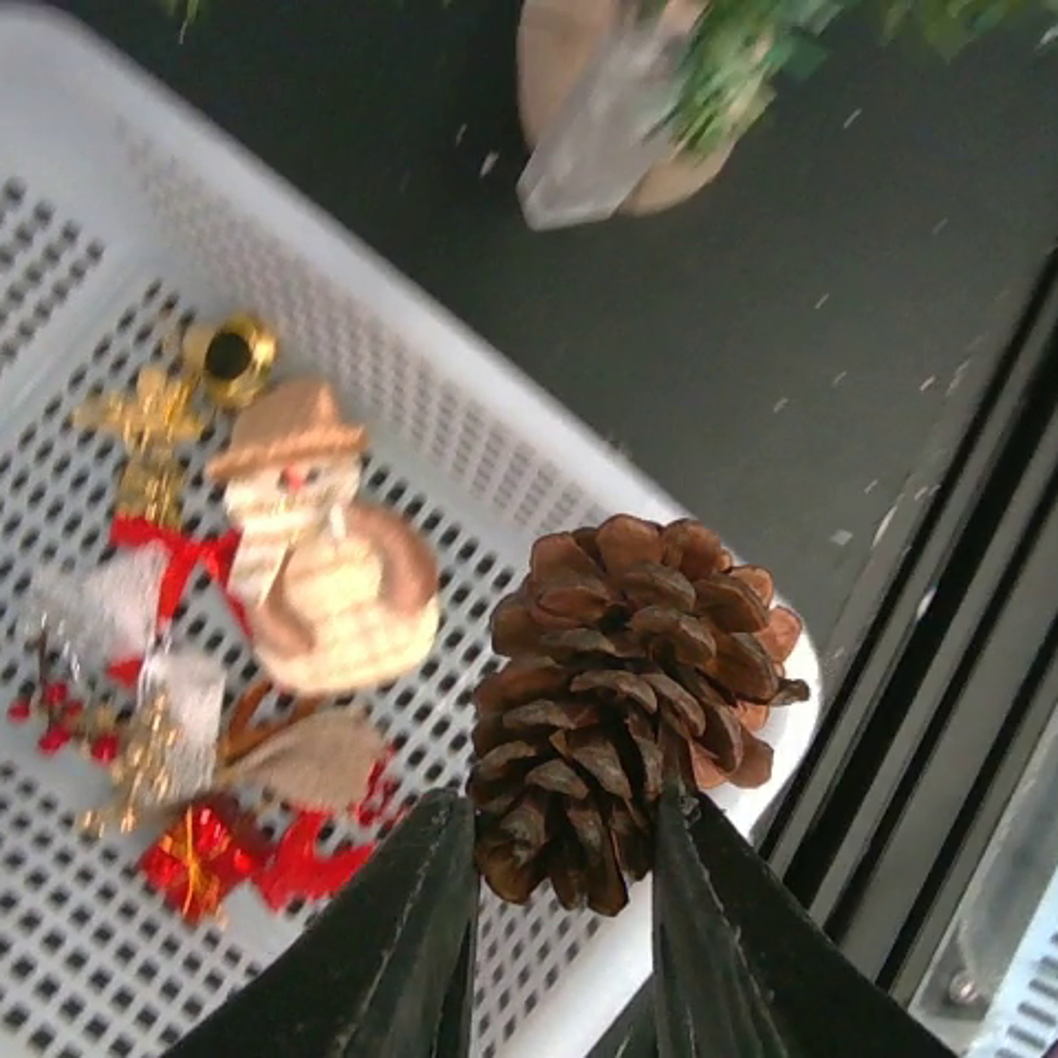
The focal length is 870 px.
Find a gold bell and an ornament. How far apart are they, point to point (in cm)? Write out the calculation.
Gold bell: at (232, 358), depth ≈ 34.7 cm
Ornament: at (333, 583), depth ≈ 34.4 cm
Offset in the image plane ≈ 10.0 cm
Depth offset = 34.7 - 34.4 = 0.3 cm
Total distance = √(offset in the image plane² + depth offset²) = √(10.0² + 0.3²) = 10.0 cm
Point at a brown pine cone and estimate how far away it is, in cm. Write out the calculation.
Position in the image: (646, 644)
Edge pixels: (628, 875), (655, 526)
Size in the image = √((655 - 628)² + (875 - 526)²) = 350 px
Physical size ≈ 4.3 cm
Depth = focal length × physical size / size in the image = 870 × 4.3 / 350 = 10.7 cm
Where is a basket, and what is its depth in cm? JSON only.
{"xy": [49, 210], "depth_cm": 31.3}
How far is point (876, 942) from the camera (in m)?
0.367
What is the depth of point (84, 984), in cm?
29.1
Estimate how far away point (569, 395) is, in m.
0.369
